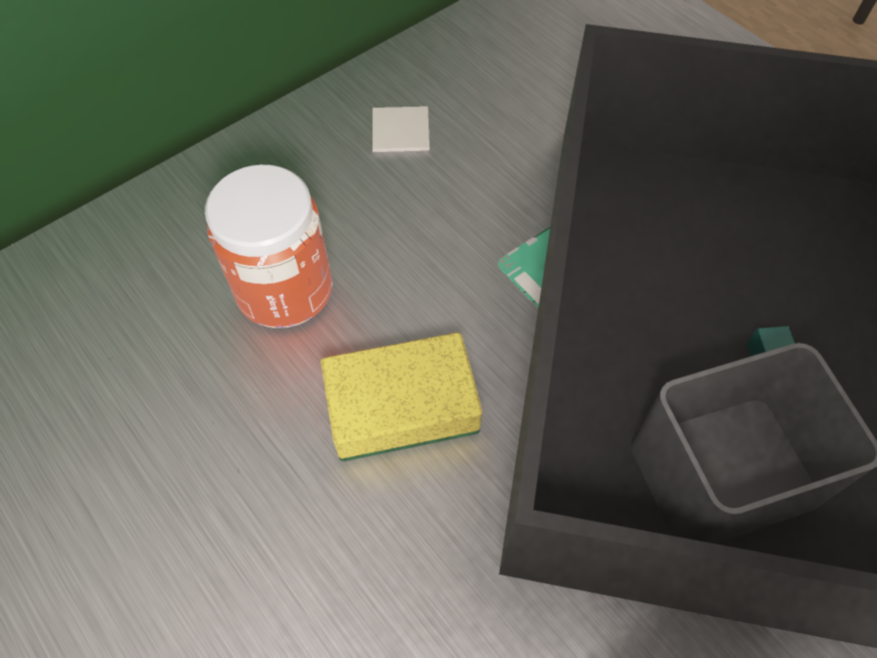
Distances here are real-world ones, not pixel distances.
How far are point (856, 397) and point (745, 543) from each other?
14.9 centimetres

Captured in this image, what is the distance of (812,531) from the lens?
51.4cm

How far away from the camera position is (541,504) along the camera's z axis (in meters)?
0.523

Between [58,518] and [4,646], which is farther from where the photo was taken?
[58,518]

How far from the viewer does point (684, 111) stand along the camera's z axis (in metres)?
0.640

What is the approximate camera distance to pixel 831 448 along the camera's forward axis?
497 millimetres

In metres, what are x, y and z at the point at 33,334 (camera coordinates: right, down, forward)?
(-0.315, 0.005, 0.593)

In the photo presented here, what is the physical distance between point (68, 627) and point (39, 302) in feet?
0.843

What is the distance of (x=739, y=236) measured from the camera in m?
0.638

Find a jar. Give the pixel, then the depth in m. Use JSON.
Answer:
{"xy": [269, 245], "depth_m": 0.506}

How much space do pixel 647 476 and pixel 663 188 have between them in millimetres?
268

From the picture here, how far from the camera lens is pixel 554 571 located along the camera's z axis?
0.468m

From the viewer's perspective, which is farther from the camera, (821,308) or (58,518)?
(821,308)

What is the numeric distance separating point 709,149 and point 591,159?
0.102m

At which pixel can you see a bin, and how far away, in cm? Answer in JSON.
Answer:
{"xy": [751, 444], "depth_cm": 54.2}

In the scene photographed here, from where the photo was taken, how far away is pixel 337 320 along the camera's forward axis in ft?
1.969

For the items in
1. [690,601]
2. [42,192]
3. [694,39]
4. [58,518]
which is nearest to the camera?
[690,601]

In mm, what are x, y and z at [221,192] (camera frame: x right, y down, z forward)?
(-149, -94, 525)

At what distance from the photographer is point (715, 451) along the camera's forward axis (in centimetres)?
53.9
